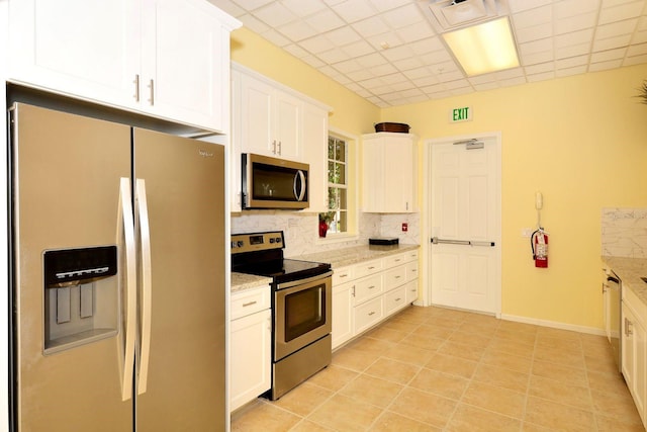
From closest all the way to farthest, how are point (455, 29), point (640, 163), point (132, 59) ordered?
1. point (132, 59)
2. point (455, 29)
3. point (640, 163)

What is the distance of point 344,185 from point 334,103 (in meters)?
1.04

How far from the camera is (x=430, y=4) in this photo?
103 inches

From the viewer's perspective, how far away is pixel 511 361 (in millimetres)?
3230

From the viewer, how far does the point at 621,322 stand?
2.71 meters

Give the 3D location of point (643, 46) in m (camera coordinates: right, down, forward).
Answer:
(2.84, -1.51, 3.24)

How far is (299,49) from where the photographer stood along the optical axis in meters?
3.39

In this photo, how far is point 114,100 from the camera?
61.2 inches

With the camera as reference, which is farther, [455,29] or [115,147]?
[455,29]

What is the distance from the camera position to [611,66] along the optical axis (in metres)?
3.69

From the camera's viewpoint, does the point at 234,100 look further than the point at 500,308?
No

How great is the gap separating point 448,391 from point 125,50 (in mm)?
2926

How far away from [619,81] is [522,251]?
2006mm

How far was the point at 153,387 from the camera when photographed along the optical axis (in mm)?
1653

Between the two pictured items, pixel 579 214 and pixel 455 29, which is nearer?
pixel 455 29

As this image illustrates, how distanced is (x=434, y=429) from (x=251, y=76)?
2.67 metres

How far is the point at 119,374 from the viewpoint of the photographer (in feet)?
4.96

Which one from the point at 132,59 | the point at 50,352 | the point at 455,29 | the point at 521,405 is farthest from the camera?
the point at 455,29

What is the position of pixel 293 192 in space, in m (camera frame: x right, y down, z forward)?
(-0.24, -0.19, 2.99)

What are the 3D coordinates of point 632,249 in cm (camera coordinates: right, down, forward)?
(315, 34, 372)

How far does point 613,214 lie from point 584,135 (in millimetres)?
896

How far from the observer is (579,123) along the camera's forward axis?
13.0ft

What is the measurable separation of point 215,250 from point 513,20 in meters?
2.81
